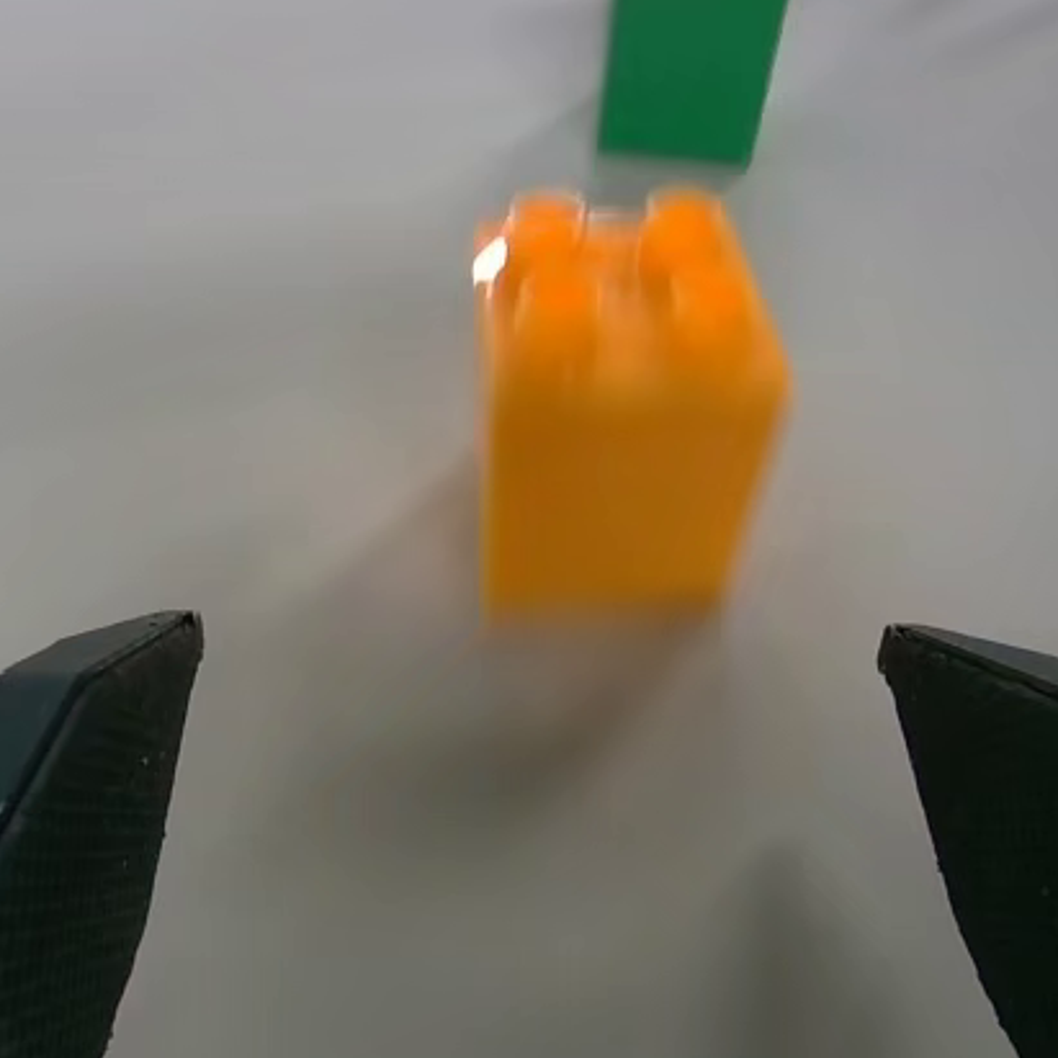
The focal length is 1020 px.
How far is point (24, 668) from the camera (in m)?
0.076
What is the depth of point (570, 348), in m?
0.113
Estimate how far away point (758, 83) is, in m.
0.202
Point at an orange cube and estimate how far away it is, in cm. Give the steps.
Location: (637, 369)
Edge pixels: (488, 405), (787, 396)
Size in the image = √((787 − 488)² + (405 − 396)²) = 299 px
True size ≈ 3.4 cm
Depth = focal length × true size ÷ size in the image = 1020 × 3.4 ÷ 299 = 11.6 cm
